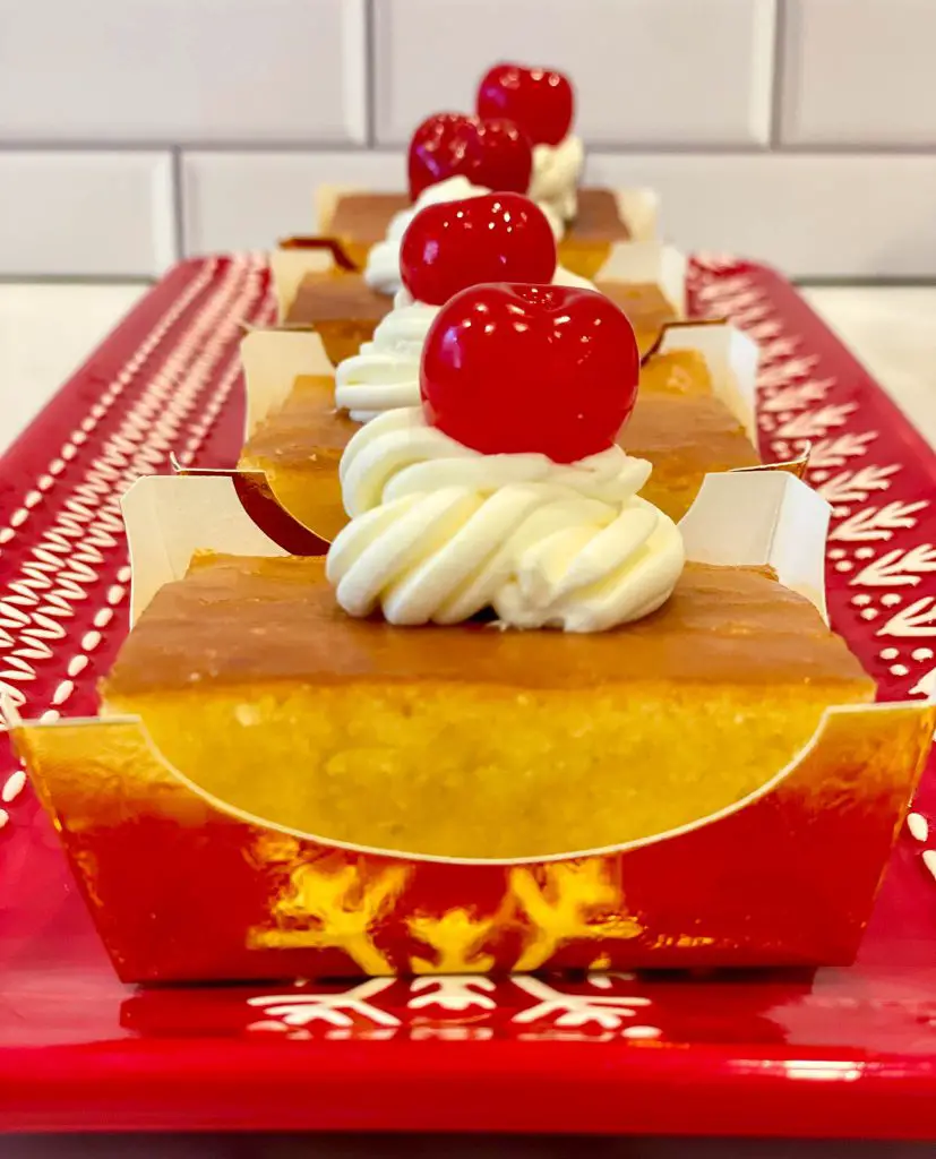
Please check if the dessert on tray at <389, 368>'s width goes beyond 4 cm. yep
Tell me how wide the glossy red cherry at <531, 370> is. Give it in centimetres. 2.3 cm
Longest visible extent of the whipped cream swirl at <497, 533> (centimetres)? 3.6 cm
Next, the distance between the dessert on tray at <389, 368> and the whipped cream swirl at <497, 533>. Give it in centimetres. 8.8 cm
